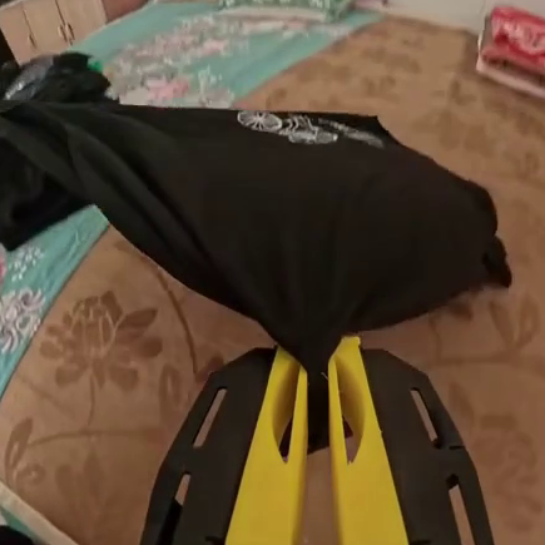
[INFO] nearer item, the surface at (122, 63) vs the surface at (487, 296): surface at (487, 296)
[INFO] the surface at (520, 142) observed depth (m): 0.65
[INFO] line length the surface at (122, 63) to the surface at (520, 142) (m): 1.18
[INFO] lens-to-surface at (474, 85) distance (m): 0.81
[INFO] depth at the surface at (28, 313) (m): 0.49
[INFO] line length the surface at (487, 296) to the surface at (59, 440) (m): 0.61
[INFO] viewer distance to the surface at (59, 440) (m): 0.38
